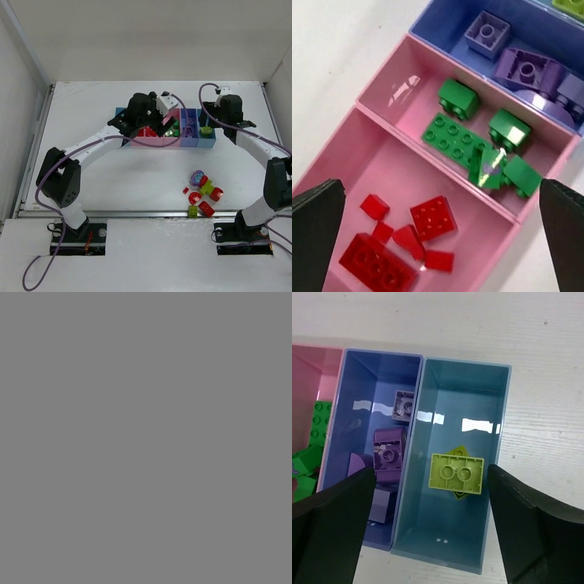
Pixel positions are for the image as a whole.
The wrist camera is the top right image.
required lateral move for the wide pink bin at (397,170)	Left
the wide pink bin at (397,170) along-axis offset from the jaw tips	11.8 centimeters
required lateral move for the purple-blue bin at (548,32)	Right
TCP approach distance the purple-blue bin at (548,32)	18.1 centimeters
